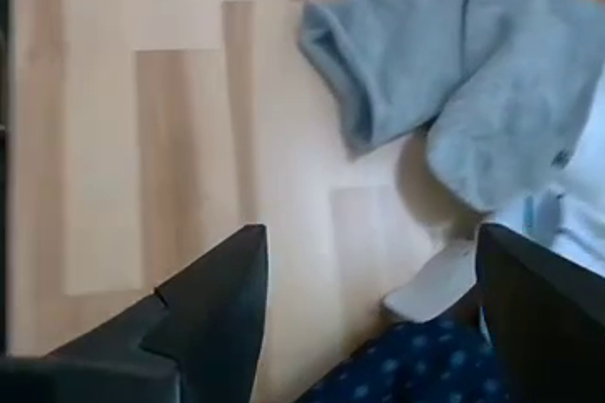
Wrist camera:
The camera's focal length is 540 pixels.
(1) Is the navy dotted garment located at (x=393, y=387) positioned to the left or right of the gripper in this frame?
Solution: right
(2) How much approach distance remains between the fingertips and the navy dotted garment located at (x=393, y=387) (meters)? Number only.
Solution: 0.072
